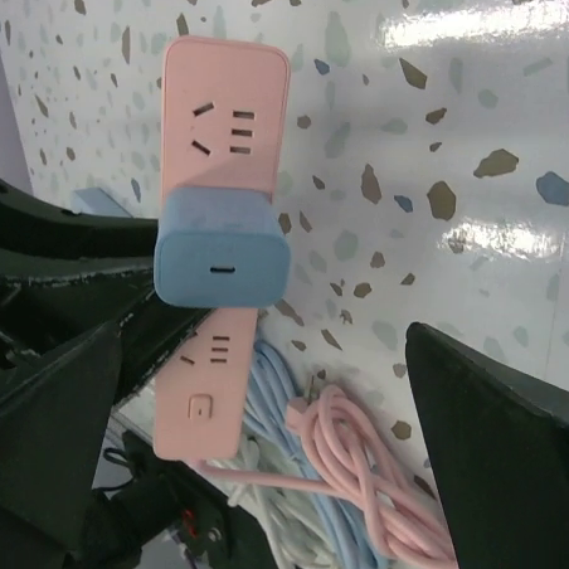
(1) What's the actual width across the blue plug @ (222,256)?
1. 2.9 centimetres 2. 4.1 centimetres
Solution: 2
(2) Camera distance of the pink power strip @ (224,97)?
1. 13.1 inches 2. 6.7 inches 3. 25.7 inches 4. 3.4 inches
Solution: 2
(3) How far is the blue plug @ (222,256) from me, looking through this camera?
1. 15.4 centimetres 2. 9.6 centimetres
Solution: 1
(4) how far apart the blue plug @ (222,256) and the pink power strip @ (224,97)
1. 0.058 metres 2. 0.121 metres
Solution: 1
